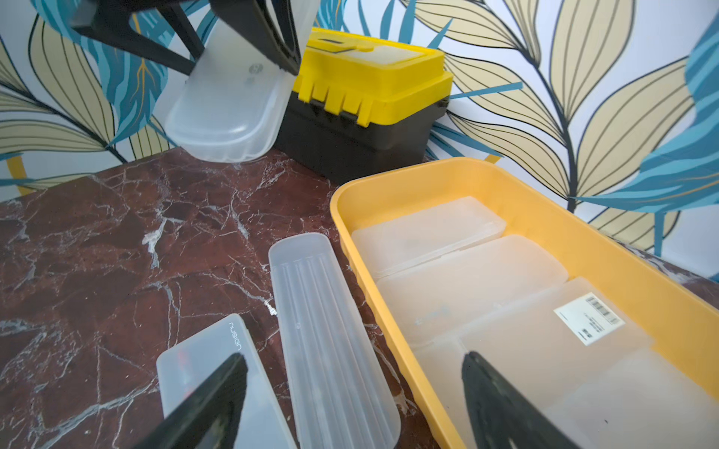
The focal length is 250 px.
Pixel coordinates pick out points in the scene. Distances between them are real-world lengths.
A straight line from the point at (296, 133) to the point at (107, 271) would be 0.300 metres long.
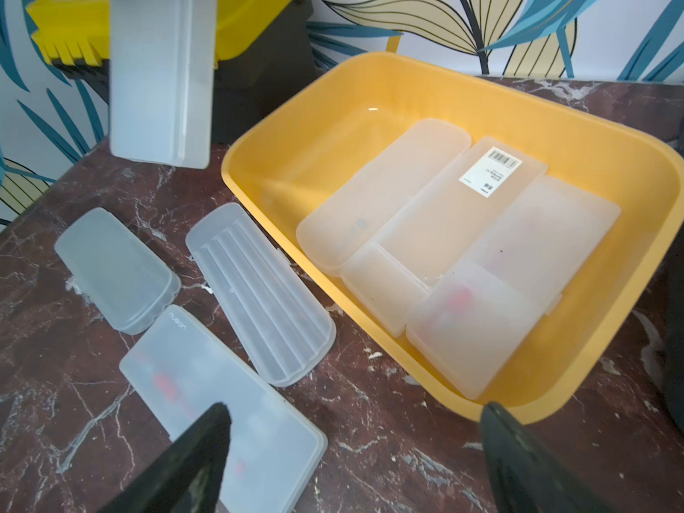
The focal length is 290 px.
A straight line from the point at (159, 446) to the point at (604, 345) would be 0.333 metres long.
